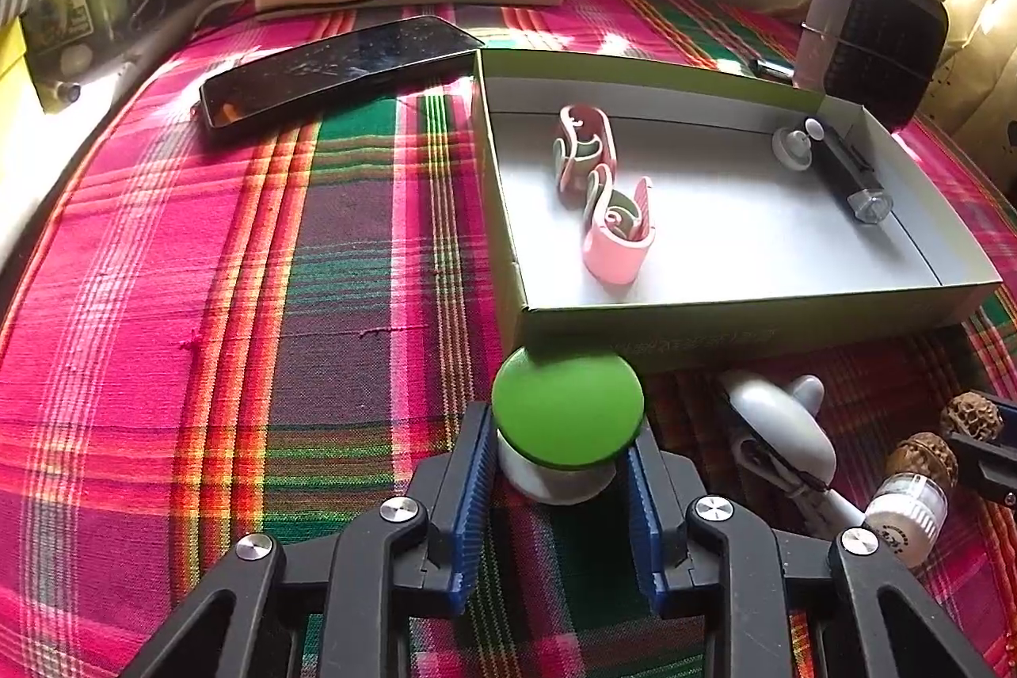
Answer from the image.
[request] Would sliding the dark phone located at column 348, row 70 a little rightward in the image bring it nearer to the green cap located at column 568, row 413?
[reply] yes
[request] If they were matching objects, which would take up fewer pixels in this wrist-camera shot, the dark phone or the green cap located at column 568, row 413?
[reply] the dark phone
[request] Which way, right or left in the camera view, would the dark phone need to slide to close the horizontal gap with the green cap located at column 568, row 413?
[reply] right
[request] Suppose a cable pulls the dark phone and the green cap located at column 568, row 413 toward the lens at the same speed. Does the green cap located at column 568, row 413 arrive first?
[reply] yes
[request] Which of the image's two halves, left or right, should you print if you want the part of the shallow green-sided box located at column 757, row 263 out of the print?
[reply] left
